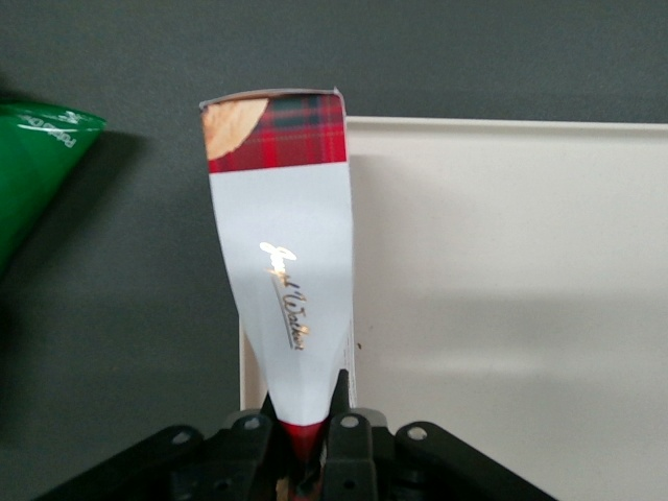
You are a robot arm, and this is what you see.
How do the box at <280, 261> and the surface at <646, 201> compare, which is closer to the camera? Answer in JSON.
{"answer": "box at <280, 261>"}
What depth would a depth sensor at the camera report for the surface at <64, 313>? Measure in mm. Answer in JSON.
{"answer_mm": 238}
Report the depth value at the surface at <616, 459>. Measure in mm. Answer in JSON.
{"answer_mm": 250}
